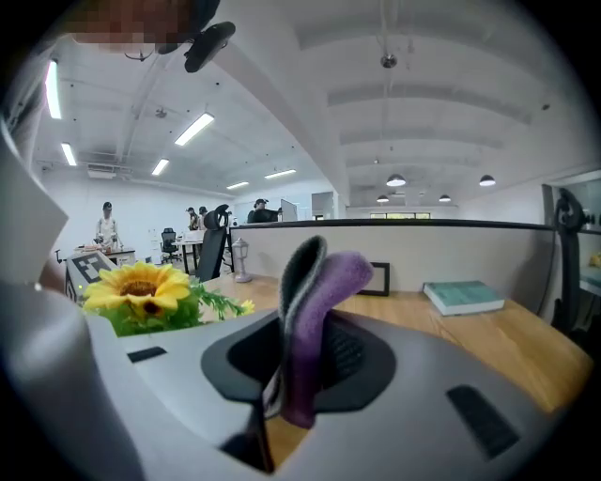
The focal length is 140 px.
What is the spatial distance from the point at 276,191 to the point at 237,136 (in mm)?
2751

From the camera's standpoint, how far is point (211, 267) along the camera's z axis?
74.8 centimetres

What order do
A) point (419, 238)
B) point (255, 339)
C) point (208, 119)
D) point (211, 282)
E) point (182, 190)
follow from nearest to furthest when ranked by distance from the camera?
point (255, 339), point (419, 238), point (211, 282), point (208, 119), point (182, 190)

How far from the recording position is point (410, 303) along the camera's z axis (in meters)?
0.345

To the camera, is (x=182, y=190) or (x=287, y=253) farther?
(x=182, y=190)

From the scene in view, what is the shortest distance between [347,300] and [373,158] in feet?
16.729

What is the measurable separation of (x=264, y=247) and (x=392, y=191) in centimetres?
663.6

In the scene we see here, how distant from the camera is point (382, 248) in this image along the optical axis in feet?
1.498

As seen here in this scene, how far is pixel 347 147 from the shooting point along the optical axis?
3.731m

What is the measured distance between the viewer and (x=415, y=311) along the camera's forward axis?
30.3 centimetres

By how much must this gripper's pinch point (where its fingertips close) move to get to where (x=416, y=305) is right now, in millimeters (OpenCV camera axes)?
(357, 157, 221)

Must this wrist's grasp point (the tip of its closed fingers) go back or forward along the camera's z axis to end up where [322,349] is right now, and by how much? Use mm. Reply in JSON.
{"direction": "back", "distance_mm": 24}

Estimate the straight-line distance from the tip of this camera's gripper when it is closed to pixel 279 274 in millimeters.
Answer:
549

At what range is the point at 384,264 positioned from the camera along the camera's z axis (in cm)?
44.7

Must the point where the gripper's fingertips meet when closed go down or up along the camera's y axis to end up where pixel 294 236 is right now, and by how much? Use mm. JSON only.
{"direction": "up", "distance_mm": 53}

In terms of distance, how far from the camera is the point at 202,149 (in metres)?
3.427

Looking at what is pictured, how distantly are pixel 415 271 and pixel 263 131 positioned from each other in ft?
14.113

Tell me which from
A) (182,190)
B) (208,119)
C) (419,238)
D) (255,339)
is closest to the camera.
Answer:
(255,339)

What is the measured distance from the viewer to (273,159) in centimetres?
465.0

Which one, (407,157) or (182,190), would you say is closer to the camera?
(407,157)

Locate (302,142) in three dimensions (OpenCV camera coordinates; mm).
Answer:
(41, -1340, 1799)

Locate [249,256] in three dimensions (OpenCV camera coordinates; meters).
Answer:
(-0.262, 0.108, 0.703)

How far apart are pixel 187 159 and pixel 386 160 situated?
22.065 feet

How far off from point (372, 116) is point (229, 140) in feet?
12.478

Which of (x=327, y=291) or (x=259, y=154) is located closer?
(x=327, y=291)

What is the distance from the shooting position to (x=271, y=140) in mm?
3626

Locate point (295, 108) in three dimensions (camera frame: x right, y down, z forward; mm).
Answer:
(-49, -1359, 1199)
